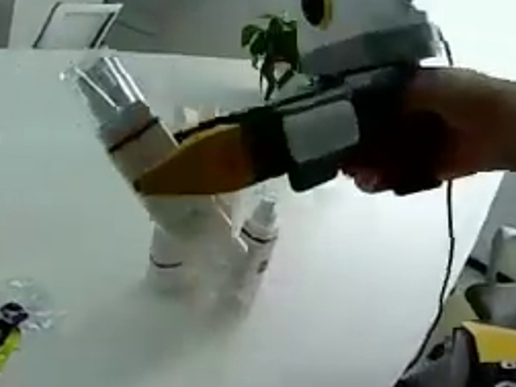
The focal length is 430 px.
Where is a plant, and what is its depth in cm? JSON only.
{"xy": [271, 46], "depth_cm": 116.3}
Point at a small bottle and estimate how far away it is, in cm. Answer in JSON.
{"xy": [263, 226], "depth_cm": 37.1}
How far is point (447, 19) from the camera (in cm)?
224.9
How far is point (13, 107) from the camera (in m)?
0.727
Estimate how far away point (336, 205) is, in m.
0.682
